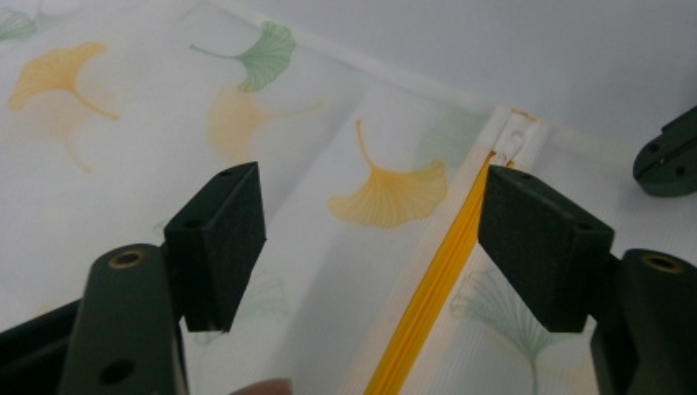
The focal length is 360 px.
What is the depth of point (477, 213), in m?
0.156
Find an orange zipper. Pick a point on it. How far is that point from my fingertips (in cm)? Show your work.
Where the fingertips would meet: pixel (364, 182), depth ≈ 10.8 cm
Orange zipper: pixel (428, 297), depth ≈ 14.0 cm
Forward = object depth - fingertip depth = 14.0 - 10.8 = 3.2 cm
Right of the fingertips ≈ 2.6 cm
Down from the fingertips ≈ 4.4 cm
Total distance = √(forward² + right² + down²) = √(3.2² + 2.6² + 4.4²) = 6.0 cm
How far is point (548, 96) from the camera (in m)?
0.188
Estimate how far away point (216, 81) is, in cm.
19.5
